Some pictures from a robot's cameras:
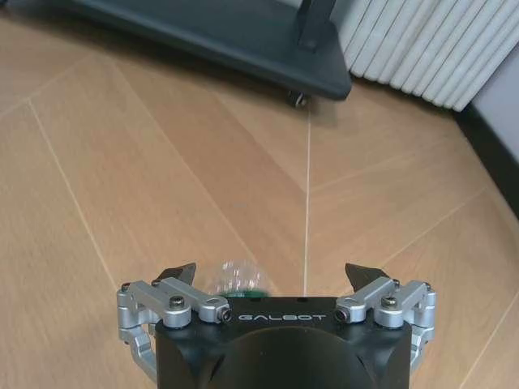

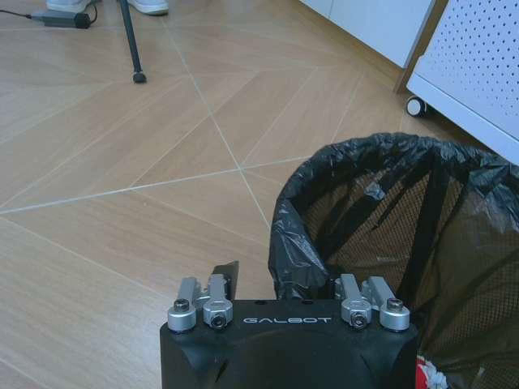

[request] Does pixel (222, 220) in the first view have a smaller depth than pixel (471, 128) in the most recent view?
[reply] yes
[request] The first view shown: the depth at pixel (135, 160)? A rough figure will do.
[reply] around 411mm
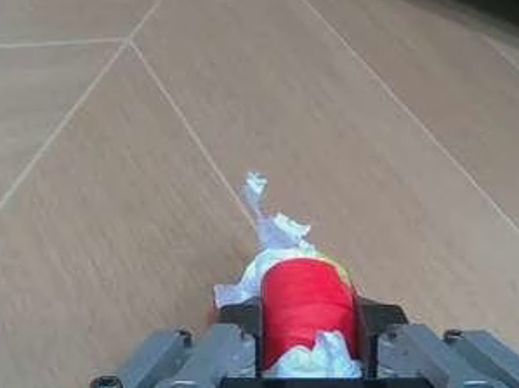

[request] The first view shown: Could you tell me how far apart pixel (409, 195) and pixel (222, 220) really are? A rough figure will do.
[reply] around 350mm
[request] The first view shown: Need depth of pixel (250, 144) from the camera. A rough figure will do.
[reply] around 509mm
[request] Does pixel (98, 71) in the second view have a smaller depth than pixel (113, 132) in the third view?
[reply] no
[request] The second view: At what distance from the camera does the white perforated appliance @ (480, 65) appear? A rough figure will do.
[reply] around 649mm
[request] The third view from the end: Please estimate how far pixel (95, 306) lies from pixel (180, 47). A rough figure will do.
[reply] around 431mm
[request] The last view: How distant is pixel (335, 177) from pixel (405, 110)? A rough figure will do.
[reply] around 89mm
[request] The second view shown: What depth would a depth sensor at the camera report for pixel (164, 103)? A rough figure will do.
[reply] around 751mm
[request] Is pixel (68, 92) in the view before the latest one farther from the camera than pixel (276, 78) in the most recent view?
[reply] yes
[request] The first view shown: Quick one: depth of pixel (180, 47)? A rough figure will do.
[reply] around 530mm
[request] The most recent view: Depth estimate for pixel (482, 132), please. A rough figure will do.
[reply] around 400mm
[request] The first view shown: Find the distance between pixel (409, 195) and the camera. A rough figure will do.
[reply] around 549mm
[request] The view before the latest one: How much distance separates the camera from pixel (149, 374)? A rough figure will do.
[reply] around 349mm
